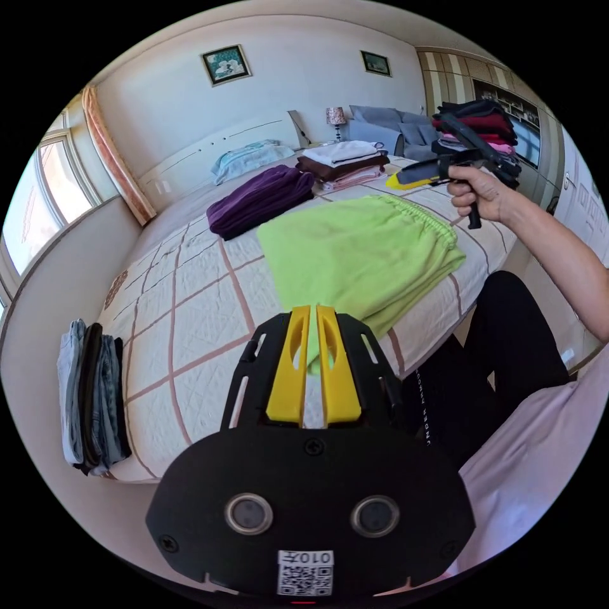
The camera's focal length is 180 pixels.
In this picture, how far from the camera is the quilted bed at pixel column 190, row 304? Measure in metres. Number only. Answer: 0.398
depth from camera for the point at column 354, row 396
Measure in metres. Number only. Answer: 0.068
Is the point at column 254, row 205 or is the point at column 259, row 276 the farther one from the camera? Answer: point at column 254, row 205
Out of the point at column 455, row 370 and the point at column 295, row 389, which is closer in? Answer: point at column 295, row 389
How far away from the viewer does the point at column 429, row 353 sit? Measure in metres. Number only. Answer: 0.302
How far away from the viewer does the point at column 220, row 229 sit? Measure in metres. Number only. Answer: 0.500
Roughly how far is the quilted bed at pixel column 190, row 304 from the point at column 354, row 396 in the actual scene? Measure in metres. Number only. Answer: 0.461
